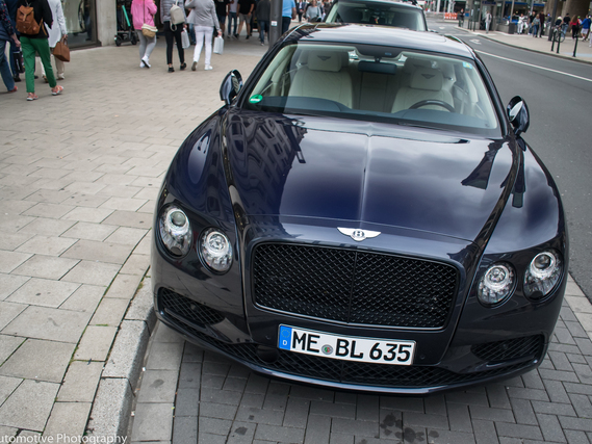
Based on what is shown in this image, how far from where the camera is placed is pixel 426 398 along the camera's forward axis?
109 inches

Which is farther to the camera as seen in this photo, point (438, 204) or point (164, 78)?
point (164, 78)

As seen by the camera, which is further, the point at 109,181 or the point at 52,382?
the point at 109,181

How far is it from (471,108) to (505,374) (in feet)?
6.10

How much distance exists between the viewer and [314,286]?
241 centimetres

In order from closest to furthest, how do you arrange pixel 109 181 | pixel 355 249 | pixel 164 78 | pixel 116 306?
pixel 355 249 → pixel 116 306 → pixel 109 181 → pixel 164 78

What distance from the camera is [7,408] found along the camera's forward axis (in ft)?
8.00

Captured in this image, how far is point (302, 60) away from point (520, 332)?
2.46 m

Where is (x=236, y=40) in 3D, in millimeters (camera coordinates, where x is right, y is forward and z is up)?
(-2525, 23870, 7763)

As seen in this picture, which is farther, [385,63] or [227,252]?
[385,63]

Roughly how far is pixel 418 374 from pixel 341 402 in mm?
468

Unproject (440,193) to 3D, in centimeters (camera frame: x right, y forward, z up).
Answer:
(69, 265, 13)

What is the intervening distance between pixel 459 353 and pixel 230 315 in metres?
1.02

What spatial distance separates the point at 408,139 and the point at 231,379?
166 centimetres

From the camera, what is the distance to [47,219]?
448 cm

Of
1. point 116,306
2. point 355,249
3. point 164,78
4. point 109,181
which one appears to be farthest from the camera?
point 164,78

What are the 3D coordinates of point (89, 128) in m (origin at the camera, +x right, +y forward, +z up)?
(-2.76, 7.54, 1.26)

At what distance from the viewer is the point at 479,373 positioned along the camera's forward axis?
8.35ft

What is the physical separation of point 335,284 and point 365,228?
0.27 meters

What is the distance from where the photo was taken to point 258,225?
2423 millimetres

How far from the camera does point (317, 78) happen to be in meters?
3.94

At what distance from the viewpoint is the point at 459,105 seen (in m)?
3.73

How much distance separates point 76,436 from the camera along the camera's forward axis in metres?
2.31
